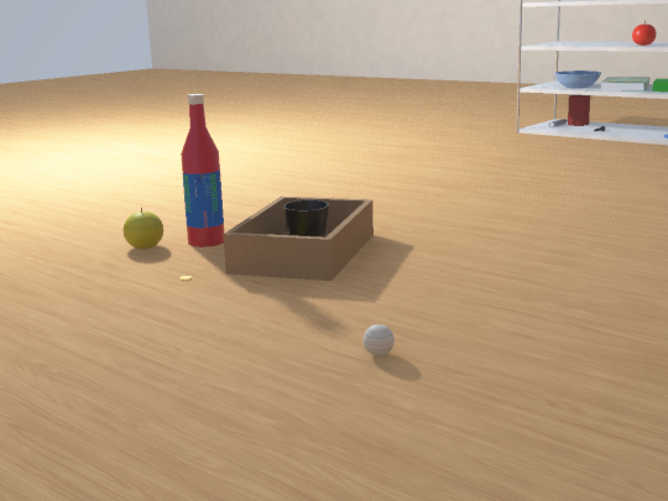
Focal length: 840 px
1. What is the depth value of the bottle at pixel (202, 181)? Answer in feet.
5.4 feet
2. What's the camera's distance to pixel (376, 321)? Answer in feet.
4.2 feet
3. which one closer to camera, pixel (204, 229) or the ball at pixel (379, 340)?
the ball at pixel (379, 340)
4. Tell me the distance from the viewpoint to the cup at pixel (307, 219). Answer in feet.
5.2 feet
